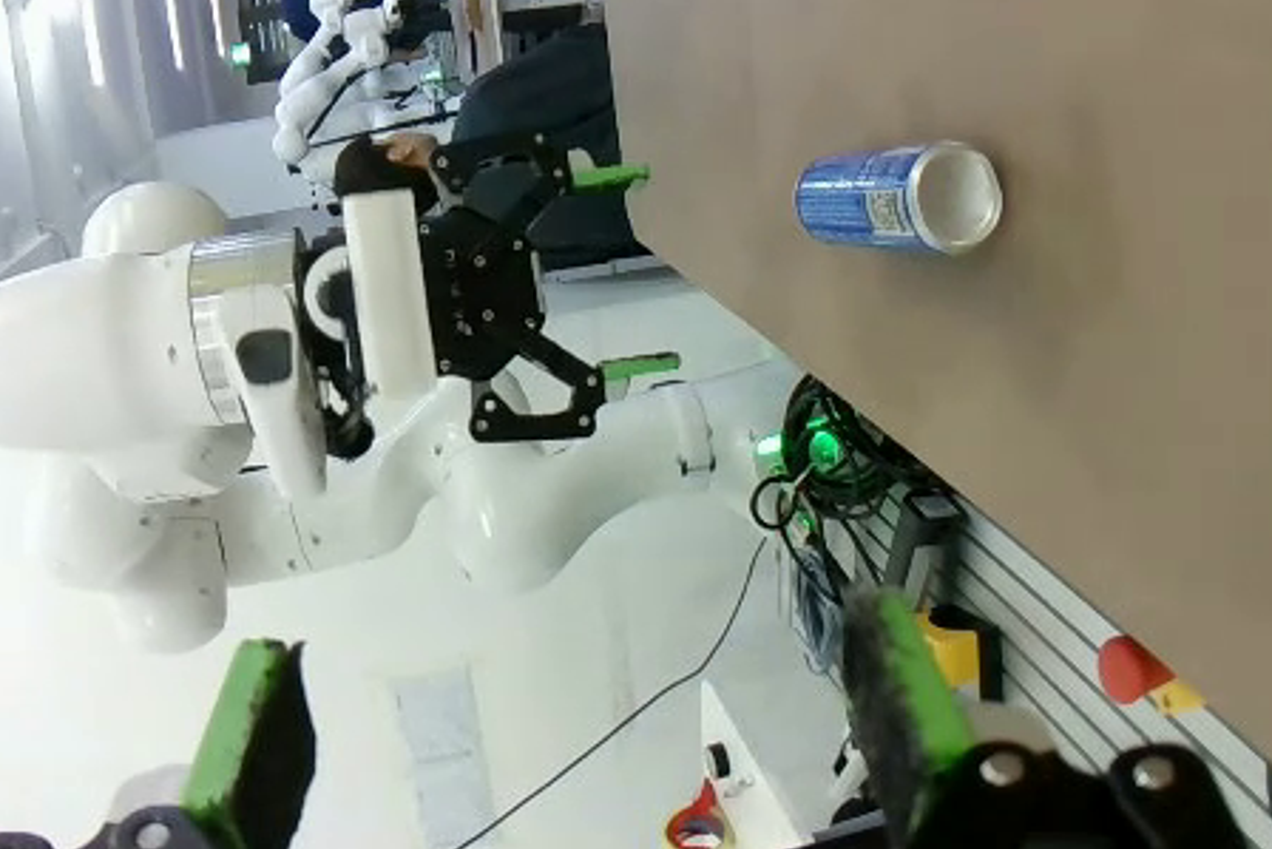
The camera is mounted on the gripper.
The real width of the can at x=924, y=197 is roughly 2 in.
